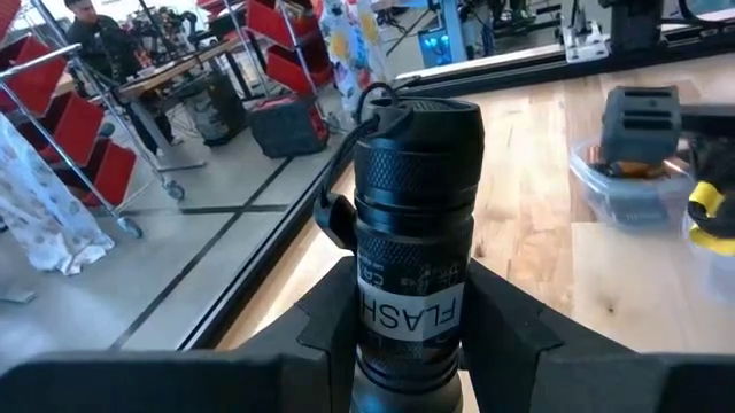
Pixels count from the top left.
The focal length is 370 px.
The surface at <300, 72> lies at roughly 266.4 cm from the camera.
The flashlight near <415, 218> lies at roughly 7.4 cm from the camera.
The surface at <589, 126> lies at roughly 42.3 cm from the camera.
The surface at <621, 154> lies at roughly 20.8 cm from the camera.
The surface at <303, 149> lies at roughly 271.4 cm from the camera.
